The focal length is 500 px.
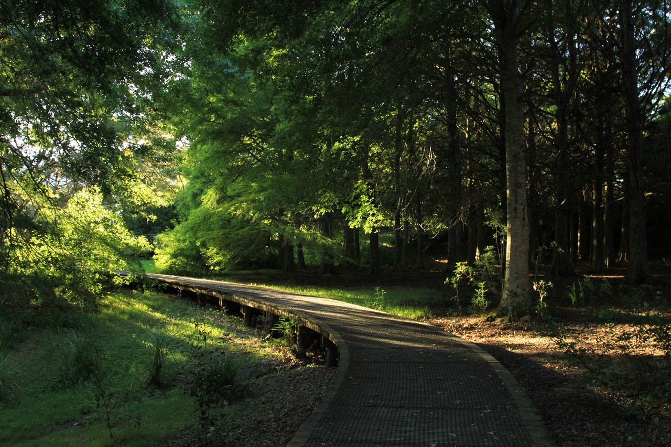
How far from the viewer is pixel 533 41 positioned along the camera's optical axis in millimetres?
13547

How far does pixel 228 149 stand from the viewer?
1741cm

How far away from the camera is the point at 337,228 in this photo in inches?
885

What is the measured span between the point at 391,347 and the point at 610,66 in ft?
37.9

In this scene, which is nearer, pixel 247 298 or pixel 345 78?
pixel 345 78

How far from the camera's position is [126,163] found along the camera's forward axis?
10.8 m

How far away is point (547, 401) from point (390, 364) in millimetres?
1700

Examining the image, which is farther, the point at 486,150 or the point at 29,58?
the point at 486,150

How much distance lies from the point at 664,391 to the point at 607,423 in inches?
20.2

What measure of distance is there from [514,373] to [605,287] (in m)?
2.70

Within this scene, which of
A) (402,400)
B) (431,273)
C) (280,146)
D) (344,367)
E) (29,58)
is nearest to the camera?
(402,400)

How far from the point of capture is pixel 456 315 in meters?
10.9

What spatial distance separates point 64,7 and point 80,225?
6.12 m

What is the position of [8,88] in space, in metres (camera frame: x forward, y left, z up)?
(8.11, 5.25, 2.16)

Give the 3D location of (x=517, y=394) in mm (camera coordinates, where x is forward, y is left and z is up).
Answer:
(4727, -1706, -1605)

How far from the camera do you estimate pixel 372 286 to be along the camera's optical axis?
1764 cm

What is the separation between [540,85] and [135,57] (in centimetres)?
1138

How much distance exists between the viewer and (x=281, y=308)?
9492 millimetres

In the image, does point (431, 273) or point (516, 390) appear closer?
point (516, 390)

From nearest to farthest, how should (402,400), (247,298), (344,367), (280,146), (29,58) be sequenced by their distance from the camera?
(402,400)
(344,367)
(29,58)
(247,298)
(280,146)

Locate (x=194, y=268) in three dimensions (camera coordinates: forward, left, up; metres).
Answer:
(22.22, 6.20, -1.98)

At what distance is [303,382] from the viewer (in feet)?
21.2

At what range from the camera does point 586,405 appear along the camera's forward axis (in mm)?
4715
